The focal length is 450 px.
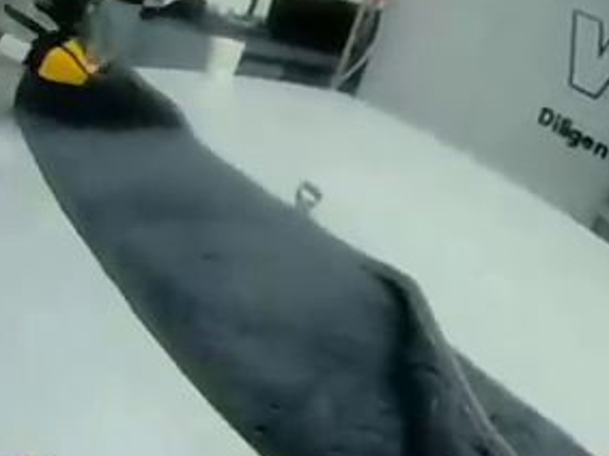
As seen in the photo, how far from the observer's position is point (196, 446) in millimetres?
170

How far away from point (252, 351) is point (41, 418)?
0.108 metres

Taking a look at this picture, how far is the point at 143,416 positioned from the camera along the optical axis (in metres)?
0.174

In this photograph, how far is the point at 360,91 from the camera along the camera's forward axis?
2.876 m

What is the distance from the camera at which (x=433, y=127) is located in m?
2.701

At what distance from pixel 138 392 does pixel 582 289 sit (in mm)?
534

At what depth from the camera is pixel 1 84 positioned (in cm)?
51.0

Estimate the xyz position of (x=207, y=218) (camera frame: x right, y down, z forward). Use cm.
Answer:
(-7.1, -0.7, 33.0)

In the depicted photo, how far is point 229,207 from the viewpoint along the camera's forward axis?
1.163 feet

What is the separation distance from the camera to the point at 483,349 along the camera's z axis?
0.304m

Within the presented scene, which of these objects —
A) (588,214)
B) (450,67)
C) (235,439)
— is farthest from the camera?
(450,67)

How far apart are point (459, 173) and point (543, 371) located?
1.817 feet

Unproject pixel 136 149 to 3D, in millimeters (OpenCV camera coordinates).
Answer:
(-158, -77, 409)

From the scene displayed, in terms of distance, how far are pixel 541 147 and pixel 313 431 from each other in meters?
2.617

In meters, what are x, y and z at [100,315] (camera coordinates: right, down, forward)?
(-0.107, 0.044, 0.218)

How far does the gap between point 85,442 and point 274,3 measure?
4.280m

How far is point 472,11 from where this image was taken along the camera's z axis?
2.389m

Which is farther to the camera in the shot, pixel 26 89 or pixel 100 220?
pixel 26 89

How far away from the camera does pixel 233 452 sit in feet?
0.568

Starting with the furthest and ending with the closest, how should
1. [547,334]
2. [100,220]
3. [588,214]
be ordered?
[588,214] → [547,334] → [100,220]

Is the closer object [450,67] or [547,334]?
[547,334]

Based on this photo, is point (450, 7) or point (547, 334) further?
point (450, 7)

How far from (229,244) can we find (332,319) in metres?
0.091
